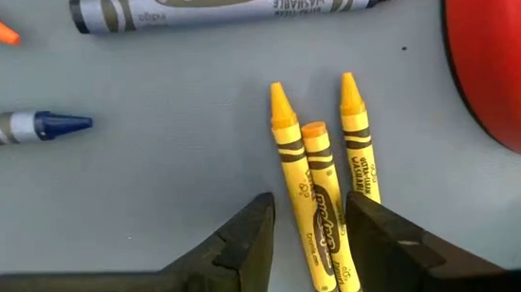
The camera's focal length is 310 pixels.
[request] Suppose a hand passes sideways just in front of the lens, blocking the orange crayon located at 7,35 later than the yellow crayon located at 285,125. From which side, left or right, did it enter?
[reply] right
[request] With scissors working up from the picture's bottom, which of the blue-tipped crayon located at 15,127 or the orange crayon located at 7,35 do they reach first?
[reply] the blue-tipped crayon
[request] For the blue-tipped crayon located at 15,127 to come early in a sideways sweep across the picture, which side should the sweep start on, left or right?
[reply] left
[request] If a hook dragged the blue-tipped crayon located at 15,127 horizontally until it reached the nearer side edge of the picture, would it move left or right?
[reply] left
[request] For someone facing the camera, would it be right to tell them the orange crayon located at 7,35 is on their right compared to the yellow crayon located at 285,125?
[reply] yes
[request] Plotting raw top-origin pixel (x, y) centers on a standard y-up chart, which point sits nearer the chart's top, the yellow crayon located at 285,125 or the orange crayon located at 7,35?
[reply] the yellow crayon
